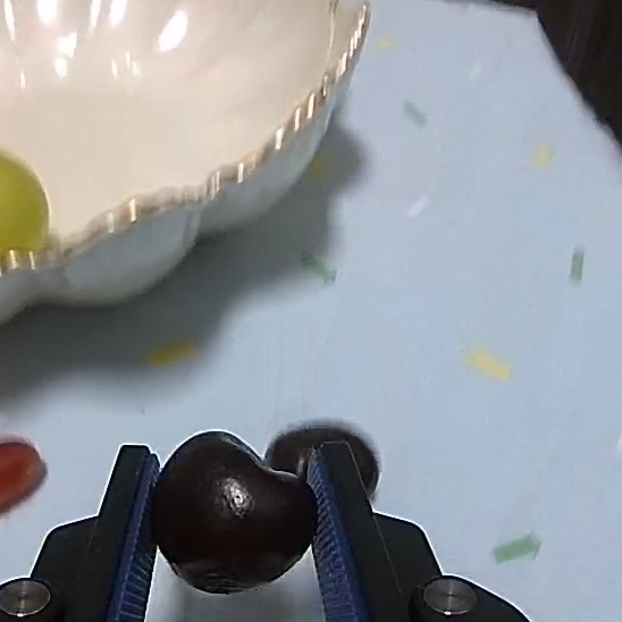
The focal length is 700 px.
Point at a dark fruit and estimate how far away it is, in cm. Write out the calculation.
Location: (230, 522)
Edge pixels: (159, 475), (293, 563)
Size in the image = sqrt((293 - 159)^2 + (563 - 475)^2) = 160 px
Real size ≈ 2.6 cm
Depth = focal length * real size / size in the image = 700 * 2.6 / 160 = 11.4 cm
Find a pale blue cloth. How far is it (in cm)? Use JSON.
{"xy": [564, 425], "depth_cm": 18.9}
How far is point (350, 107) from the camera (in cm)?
31.2
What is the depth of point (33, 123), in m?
0.304
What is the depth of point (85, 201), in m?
0.265
